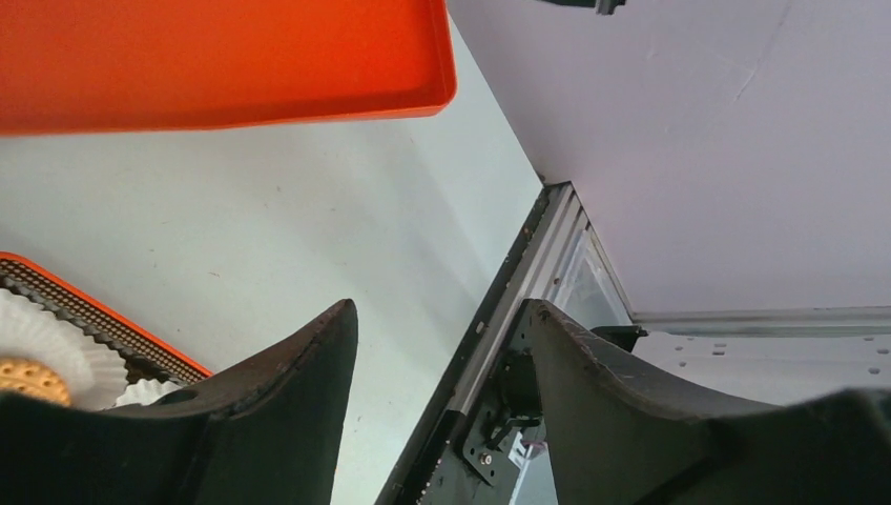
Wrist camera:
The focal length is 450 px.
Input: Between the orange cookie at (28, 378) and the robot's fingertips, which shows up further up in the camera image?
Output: the robot's fingertips
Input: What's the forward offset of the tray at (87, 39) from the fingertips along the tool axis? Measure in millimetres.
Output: roughly 148mm
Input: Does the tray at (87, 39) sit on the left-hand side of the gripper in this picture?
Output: yes
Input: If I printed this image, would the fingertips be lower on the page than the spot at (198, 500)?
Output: no
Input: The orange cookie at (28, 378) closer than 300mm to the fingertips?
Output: yes
